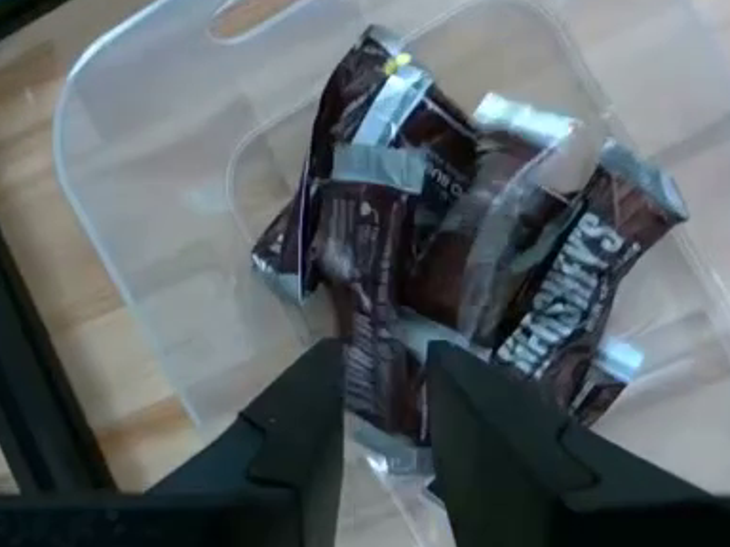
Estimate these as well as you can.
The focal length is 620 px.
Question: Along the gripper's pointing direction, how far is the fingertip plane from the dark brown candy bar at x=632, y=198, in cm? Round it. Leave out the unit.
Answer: 7

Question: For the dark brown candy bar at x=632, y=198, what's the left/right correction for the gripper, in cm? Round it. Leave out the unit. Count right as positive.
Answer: 8

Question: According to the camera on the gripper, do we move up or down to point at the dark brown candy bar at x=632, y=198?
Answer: up

